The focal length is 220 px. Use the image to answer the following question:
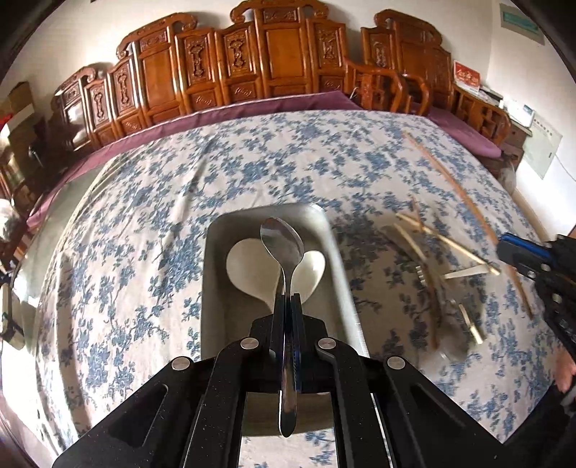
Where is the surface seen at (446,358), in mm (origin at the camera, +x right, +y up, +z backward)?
(168, -120, -167)

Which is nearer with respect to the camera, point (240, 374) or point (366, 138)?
point (240, 374)

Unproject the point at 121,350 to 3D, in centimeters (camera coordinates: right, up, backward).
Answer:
(-19.9, -12.5, -18.6)

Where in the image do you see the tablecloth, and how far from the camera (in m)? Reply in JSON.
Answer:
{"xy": [144, 216], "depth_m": 0.317}

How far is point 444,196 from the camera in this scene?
0.313 m

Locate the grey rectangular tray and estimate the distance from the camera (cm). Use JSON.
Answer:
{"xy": [212, 288], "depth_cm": 19.5}

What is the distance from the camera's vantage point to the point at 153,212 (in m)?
0.323

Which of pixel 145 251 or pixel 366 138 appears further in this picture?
pixel 366 138

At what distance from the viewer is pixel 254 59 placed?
84.0 cm

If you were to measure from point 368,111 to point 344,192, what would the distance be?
42.5 cm

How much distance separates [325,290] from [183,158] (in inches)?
16.01

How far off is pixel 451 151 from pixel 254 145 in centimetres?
49.5

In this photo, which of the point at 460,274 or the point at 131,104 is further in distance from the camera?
the point at 131,104

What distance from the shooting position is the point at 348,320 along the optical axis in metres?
0.176

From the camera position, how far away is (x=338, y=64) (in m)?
0.889

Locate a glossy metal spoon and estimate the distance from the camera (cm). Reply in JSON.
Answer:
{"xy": [283, 239], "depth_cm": 15.8}

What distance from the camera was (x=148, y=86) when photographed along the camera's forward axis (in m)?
0.816

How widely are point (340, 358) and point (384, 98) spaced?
937 millimetres

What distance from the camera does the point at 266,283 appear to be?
22.0cm

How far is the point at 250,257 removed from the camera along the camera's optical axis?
0.225 m
